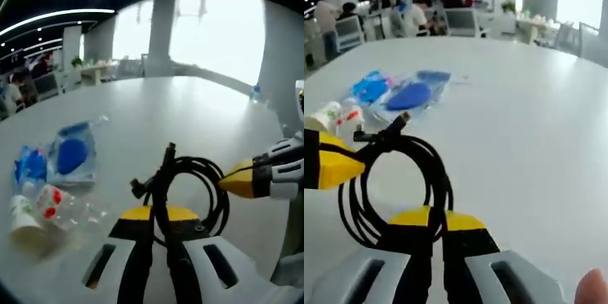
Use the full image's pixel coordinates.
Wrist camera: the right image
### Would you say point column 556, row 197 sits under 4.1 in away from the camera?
no

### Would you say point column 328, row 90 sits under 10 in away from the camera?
no

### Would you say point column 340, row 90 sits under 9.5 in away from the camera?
no

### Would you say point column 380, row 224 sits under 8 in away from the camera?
yes

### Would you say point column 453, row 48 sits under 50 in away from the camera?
yes

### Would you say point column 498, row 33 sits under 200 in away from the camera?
yes

